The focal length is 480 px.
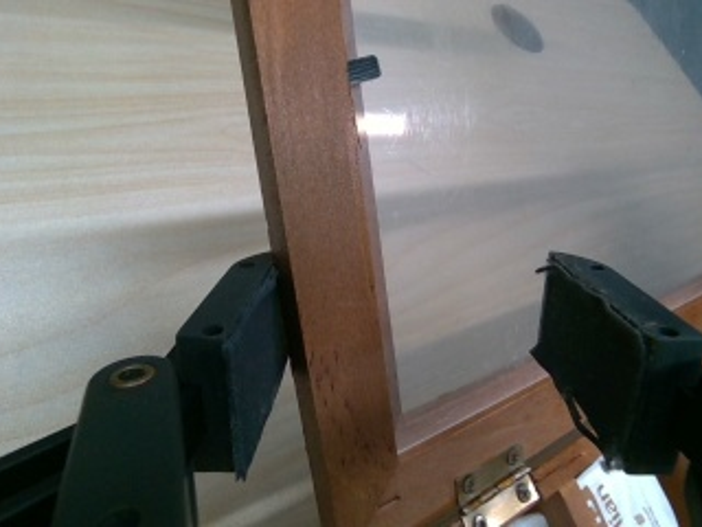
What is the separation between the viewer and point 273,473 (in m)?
0.14

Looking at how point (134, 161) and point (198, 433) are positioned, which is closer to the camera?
point (198, 433)

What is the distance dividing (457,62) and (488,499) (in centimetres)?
25.9

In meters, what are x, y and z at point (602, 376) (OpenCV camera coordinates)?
(0.041, 0.019, 0.076)

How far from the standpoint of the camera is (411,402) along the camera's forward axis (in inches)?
6.83

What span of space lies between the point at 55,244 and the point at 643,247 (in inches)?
12.22

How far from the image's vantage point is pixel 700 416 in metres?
0.06

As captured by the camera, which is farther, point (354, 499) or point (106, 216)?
point (106, 216)

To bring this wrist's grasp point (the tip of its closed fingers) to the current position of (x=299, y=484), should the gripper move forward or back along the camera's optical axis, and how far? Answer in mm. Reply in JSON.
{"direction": "forward", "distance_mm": 33}

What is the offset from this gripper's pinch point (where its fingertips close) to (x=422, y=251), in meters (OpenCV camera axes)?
(0.016, -0.013, 0.097)

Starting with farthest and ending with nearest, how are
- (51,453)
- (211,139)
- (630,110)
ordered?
(630,110) > (211,139) > (51,453)

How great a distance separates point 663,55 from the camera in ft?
1.55

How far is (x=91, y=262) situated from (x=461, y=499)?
12.7 centimetres

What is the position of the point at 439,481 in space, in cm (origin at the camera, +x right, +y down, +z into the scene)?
(1.9, 4.7, 10.1)

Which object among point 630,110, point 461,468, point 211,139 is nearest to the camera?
point 461,468

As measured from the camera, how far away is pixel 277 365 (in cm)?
8.6

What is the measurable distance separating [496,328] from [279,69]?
6.31 inches

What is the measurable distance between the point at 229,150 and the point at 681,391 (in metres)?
0.17

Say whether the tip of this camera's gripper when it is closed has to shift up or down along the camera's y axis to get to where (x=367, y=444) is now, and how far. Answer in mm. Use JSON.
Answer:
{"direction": "down", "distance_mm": 27}

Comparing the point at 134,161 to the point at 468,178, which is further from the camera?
the point at 468,178

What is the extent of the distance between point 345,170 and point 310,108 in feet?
0.04

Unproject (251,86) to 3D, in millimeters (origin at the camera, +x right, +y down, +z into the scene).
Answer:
(-17, -30, 81)

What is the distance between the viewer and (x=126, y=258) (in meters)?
0.16

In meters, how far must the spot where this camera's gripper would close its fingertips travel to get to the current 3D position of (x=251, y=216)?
0.09

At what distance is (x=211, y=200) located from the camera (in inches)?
7.02

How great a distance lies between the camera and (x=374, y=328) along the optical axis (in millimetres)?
91

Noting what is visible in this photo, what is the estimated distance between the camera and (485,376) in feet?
0.63
